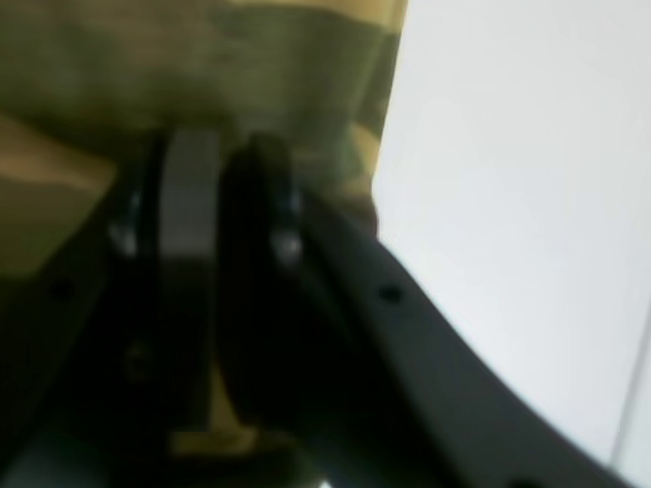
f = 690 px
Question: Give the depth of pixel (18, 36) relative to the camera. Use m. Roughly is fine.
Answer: Looks like 0.11 metres.

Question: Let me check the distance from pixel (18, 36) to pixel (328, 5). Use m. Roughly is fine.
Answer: ~0.06 metres

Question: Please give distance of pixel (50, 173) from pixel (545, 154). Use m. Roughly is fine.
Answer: That's roughly 0.10 metres.

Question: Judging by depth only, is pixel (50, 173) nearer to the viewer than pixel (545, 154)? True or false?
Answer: true

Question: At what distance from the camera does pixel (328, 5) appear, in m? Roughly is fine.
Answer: Looks like 0.13 metres.

